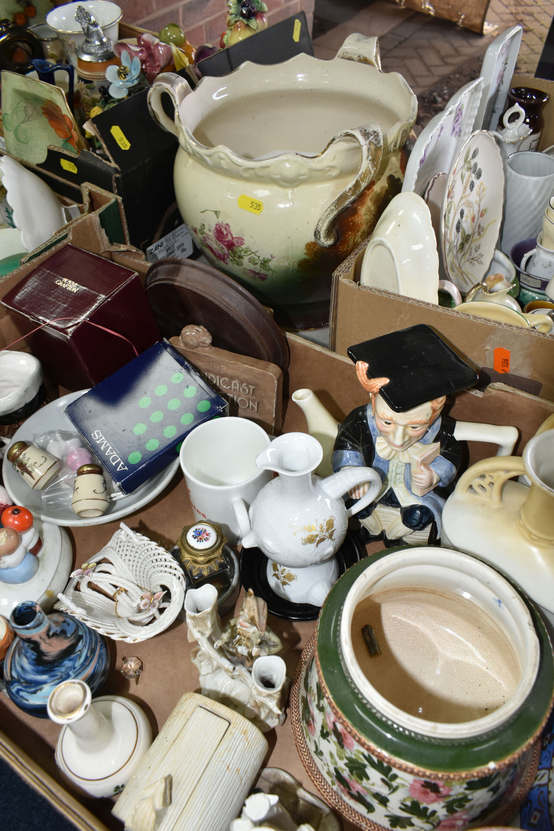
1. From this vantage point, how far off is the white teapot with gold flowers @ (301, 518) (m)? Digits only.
0.545
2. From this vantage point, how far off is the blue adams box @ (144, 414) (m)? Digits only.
0.680
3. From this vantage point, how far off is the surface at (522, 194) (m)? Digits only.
0.857
